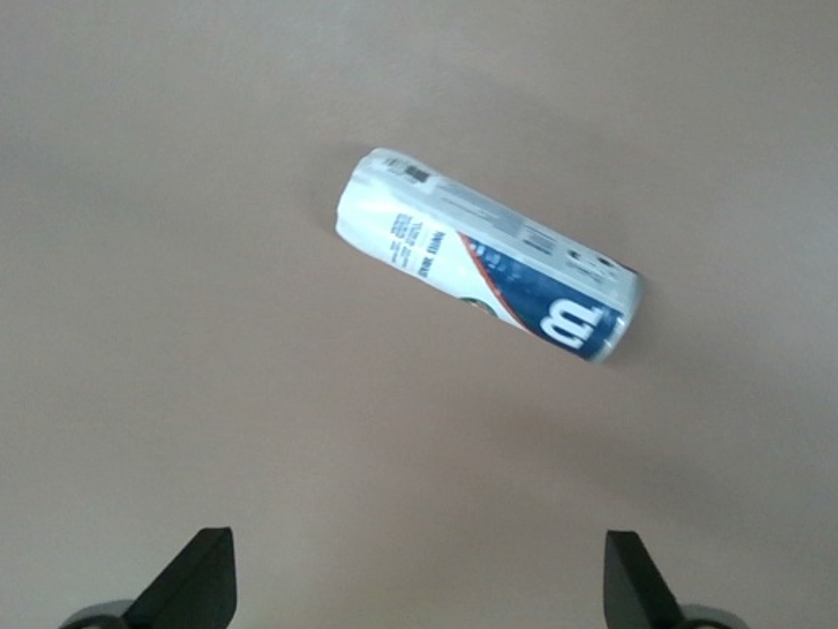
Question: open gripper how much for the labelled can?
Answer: 0.072 m, roughly.

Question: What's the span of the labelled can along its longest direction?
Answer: It's 0.214 m long.

